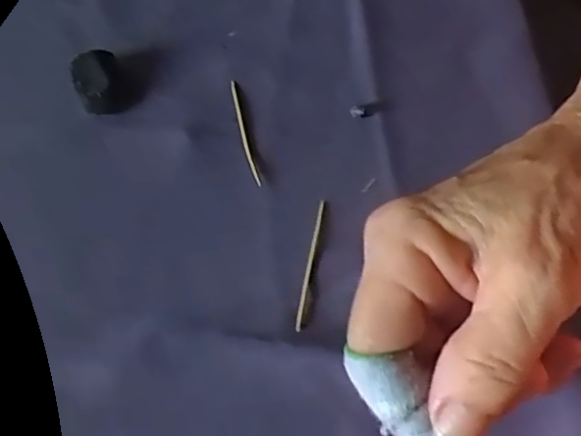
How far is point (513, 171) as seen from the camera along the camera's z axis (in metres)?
0.184

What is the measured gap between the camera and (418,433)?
18.0 centimetres

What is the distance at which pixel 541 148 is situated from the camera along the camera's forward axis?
0.191 m

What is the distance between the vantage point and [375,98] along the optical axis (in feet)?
0.993

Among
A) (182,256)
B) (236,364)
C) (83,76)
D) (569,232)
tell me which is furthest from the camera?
(83,76)

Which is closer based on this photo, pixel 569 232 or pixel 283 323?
pixel 569 232

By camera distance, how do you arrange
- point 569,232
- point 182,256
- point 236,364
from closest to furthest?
point 569,232, point 236,364, point 182,256

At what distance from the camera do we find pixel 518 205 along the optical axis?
0.579ft

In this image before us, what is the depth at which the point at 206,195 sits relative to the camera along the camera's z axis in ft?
0.929

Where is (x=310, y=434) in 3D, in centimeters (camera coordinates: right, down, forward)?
(0.8, 8.1, 23.1)

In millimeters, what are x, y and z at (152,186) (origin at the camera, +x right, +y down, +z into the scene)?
(-64, -15, 286)

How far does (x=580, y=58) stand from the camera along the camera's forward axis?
597 mm

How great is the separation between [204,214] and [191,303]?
0.044 m

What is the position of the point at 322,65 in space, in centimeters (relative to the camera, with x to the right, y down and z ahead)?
(1.6, -7.8, 31.5)

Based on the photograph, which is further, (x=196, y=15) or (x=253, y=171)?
(x=196, y=15)

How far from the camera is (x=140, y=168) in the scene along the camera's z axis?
11.46 inches

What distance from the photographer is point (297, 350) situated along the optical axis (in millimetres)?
245

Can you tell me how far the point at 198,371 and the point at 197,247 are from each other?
0.185ft

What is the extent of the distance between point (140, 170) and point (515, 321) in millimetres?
189

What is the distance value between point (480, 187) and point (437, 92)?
13.0cm

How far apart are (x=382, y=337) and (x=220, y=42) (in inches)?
7.57

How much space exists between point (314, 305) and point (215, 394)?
54 mm

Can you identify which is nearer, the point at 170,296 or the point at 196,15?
the point at 170,296
